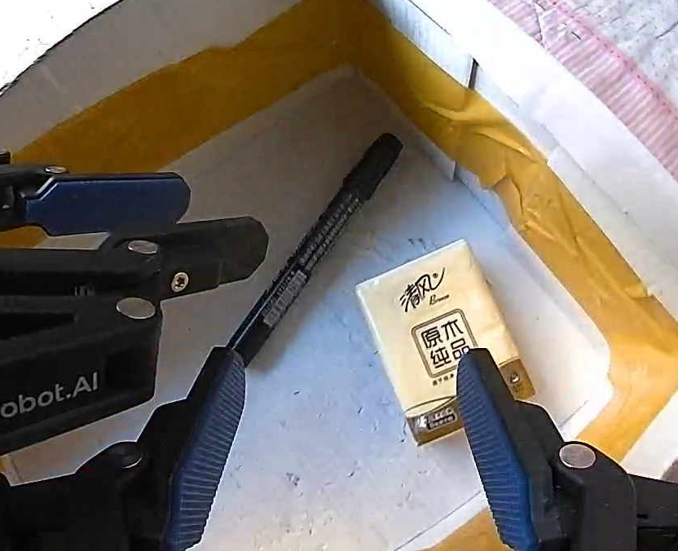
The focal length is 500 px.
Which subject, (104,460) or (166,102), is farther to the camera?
(166,102)

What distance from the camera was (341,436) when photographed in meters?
0.22

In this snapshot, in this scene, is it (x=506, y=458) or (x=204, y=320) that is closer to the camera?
(x=506, y=458)

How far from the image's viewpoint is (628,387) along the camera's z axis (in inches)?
6.79

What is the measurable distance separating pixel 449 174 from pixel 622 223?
0.371 feet

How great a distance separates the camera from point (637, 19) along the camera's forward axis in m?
0.26

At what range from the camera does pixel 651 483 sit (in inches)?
2.84

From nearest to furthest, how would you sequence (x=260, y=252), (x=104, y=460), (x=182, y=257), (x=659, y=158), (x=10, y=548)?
(x=10, y=548), (x=104, y=460), (x=182, y=257), (x=260, y=252), (x=659, y=158)

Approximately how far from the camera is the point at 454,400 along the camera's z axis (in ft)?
0.64

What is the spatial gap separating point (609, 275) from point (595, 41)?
185 millimetres

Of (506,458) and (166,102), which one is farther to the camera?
(166,102)

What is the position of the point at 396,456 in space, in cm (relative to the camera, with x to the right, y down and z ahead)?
(2.5, 8.2, 21.6)

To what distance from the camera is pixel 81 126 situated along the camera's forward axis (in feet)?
0.61

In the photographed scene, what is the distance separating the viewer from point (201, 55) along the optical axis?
0.647 feet

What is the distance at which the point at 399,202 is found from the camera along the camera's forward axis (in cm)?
24.4

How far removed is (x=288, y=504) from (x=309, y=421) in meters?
0.04

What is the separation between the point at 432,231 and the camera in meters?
0.24

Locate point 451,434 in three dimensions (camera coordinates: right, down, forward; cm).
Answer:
(5.0, 7.2, 21.5)

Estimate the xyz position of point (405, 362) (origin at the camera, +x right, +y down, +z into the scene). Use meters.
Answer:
(0.027, 0.036, 0.202)

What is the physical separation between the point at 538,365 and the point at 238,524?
0.523 feet

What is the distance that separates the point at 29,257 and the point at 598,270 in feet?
0.58

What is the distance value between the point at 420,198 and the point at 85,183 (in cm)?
15.8

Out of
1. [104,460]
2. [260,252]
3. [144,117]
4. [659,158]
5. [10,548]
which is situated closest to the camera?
[10,548]
